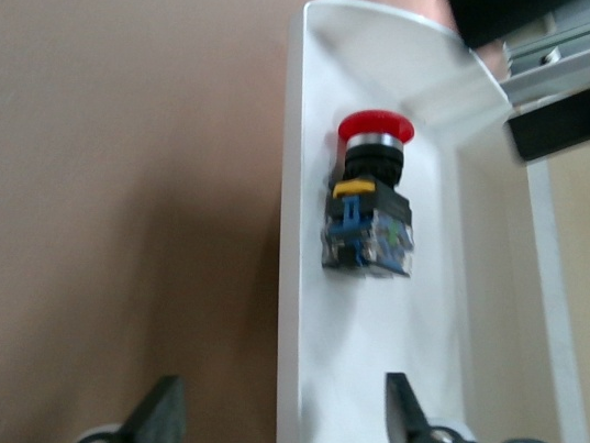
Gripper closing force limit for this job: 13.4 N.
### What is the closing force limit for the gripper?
The gripper's closing force limit is 13.4 N.

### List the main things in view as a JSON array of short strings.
["red push button switch", "white open container", "brown surface", "dark gripper fingers"]

### what depth is the button at (369, 207) at
[cm] Number only.
17.0

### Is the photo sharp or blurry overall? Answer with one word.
Blurry

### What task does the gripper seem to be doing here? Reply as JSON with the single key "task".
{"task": "picking up or putting down an item in a white container"}

